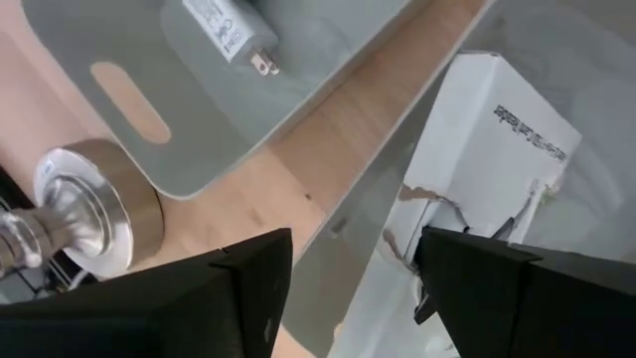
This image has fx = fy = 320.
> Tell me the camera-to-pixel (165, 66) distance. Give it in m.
~0.20 meters
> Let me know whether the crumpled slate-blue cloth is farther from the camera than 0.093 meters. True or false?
no crumpled slate-blue cloth in view
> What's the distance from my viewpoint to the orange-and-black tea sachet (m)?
not in the image
